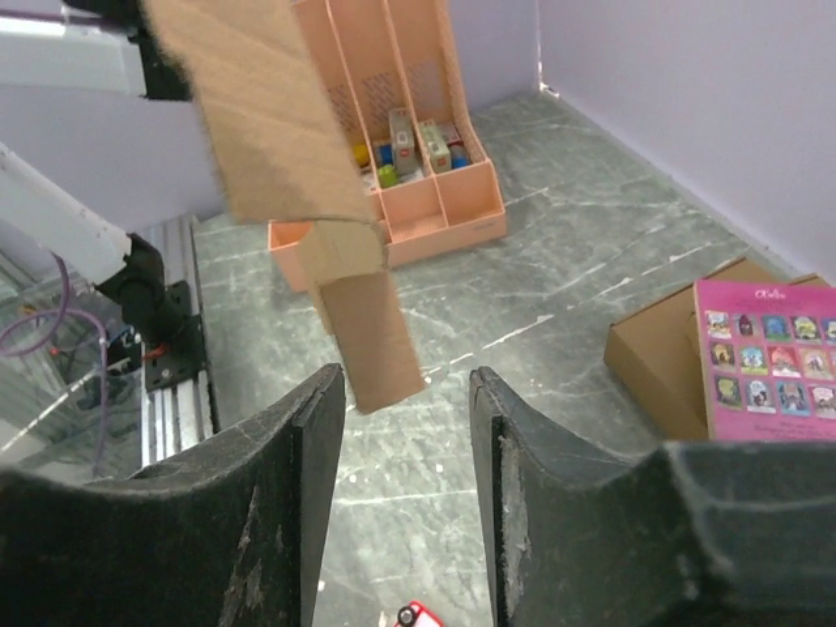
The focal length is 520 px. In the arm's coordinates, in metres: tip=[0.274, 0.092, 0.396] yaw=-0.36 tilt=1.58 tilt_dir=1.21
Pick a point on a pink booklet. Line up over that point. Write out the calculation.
Pink booklet: at (767, 336)
Spot straight below the gripper: (504, 611)
Gap right in the picture ≈ 0.260 m
Gap up in the picture ≈ 0.193 m
Picture right, in the arm's axes = (cos(yaw), sin(yaw)) = (cos(-0.36), sin(-0.36)) = (0.936, -0.352)
Picture up, in the arm's axes = (-sin(yaw), cos(yaw)) = (0.352, 0.936)
Move = gap right · picture right + gap up · picture up = 0.260 · (0.936, -0.352) + 0.193 · (0.352, 0.936) = (0.311, 0.089) m
Goal = tip + move = (0.274, 0.092) + (0.311, 0.089) = (0.585, 0.181) m
Distance to move = √(0.311² + 0.089²) = 0.323 m
Lined up to begin with (within 0.02 m)? 0.323 ≥ 0.02, so no
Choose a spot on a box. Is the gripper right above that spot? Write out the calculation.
Box: at (651, 353)
Spot straight below the gripper: (504, 611)
Gap right in the picture ≈ 0.170 m
Gap up in the picture ≈ 0.213 m
Picture right, in the arm's axes = (cos(yaw), sin(yaw)) = (cos(-0.36), sin(-0.36)) = (0.936, -0.352)
Picture up, in the arm's axes = (-sin(yaw), cos(yaw)) = (0.352, 0.936)
Move = gap right · picture right + gap up · picture up = 0.170 · (0.936, -0.352) + 0.213 · (0.352, 0.936) = (0.234, 0.140) m
Goal = tip + move = (0.274, 0.092) + (0.234, 0.140) = (0.508, 0.232) m
Distance to move = √(0.234² + 0.140²) = 0.273 m
Lined up (within 0.02 m)? 0.273 ≥ 0.02, so no
